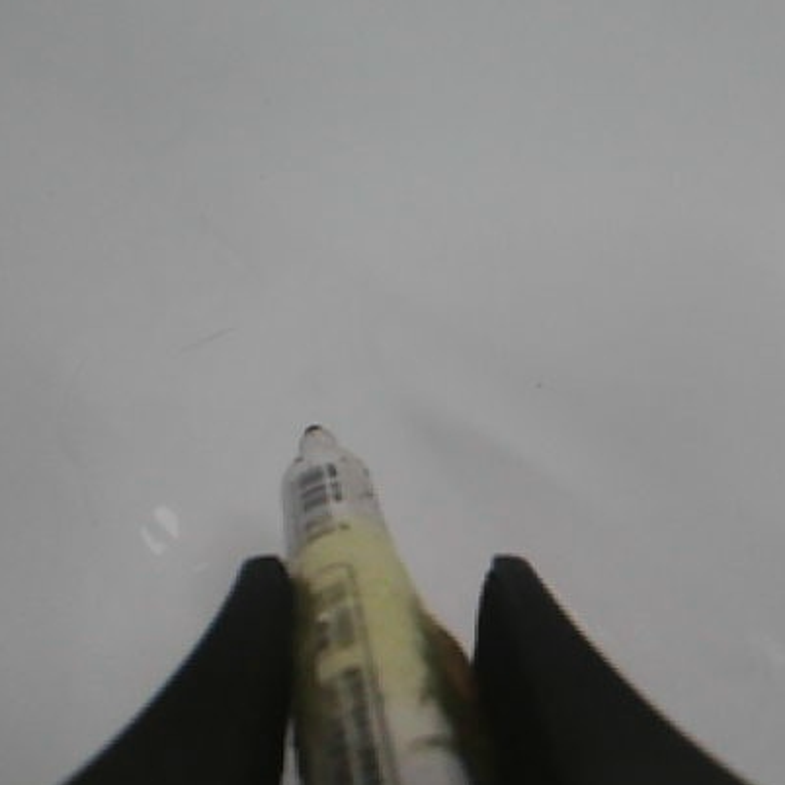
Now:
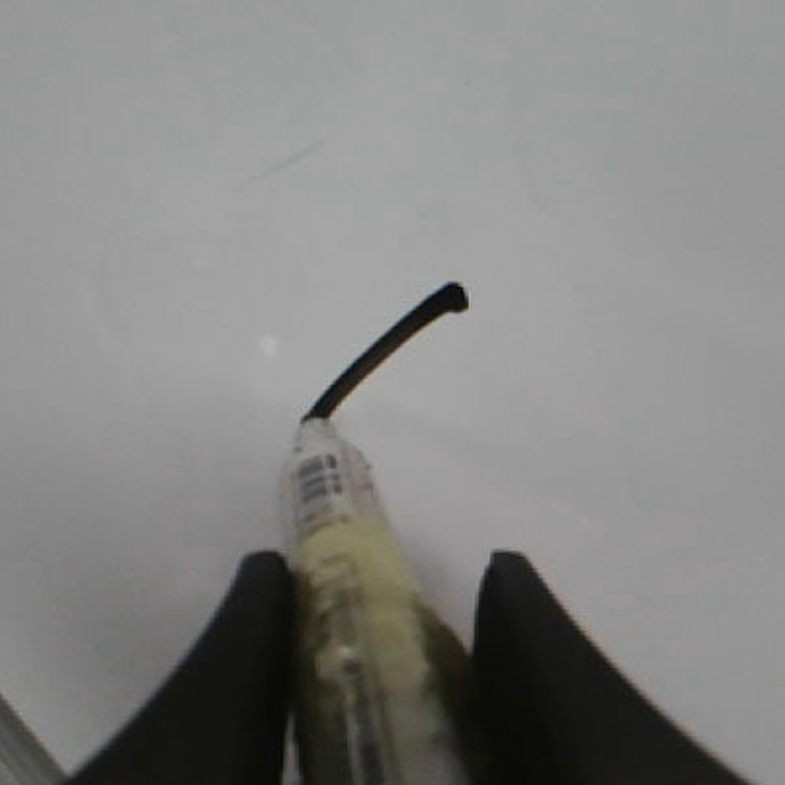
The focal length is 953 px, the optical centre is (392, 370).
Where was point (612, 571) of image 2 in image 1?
hidden
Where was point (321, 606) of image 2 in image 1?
moved
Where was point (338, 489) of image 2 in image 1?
moved
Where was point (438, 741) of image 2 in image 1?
moved
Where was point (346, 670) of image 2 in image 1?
moved
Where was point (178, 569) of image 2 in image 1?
[150, 669]
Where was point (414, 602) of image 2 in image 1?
moved
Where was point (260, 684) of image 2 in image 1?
on the gripper
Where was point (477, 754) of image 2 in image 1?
on the gripper
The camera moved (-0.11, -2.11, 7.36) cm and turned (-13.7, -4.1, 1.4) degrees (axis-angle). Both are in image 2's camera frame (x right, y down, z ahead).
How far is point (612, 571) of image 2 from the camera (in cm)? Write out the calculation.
In image 1: hidden, so can't triangulate
Depth ≈ 16.8 cm
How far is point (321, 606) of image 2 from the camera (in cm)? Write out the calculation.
In image 1: it moved, so can't triangulate
Depth ≈ 10.7 cm
